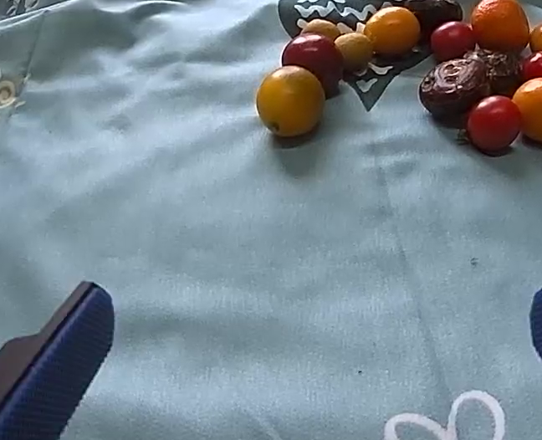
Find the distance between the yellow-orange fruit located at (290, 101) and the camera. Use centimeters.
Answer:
27.2 cm
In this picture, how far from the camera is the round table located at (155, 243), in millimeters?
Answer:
247 mm
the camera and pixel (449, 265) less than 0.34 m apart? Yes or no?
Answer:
yes
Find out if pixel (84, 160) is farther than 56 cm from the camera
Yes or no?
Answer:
no
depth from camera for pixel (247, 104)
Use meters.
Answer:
0.315 m
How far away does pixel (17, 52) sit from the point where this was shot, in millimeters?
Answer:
354 mm
